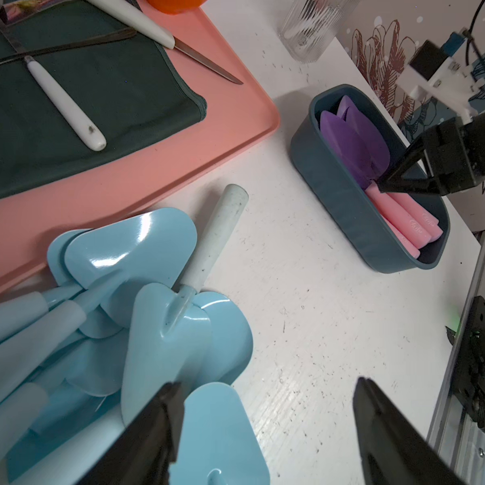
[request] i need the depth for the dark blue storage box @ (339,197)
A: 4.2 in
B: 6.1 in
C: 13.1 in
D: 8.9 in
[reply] C
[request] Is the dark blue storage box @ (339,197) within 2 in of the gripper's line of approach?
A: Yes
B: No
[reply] B
